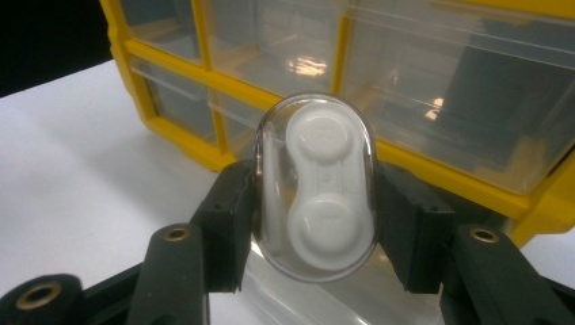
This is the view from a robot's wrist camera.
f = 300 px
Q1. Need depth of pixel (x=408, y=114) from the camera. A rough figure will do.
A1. 17 centimetres

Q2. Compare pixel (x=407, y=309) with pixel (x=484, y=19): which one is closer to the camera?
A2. Pixel (x=484, y=19)

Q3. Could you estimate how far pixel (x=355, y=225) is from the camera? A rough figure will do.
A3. 8 centimetres

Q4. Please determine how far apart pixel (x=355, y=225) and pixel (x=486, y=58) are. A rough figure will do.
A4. 11 centimetres

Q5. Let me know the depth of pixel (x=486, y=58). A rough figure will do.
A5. 13 centimetres

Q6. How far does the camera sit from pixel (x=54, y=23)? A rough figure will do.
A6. 46 centimetres

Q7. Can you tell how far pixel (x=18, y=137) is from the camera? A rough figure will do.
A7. 37 centimetres

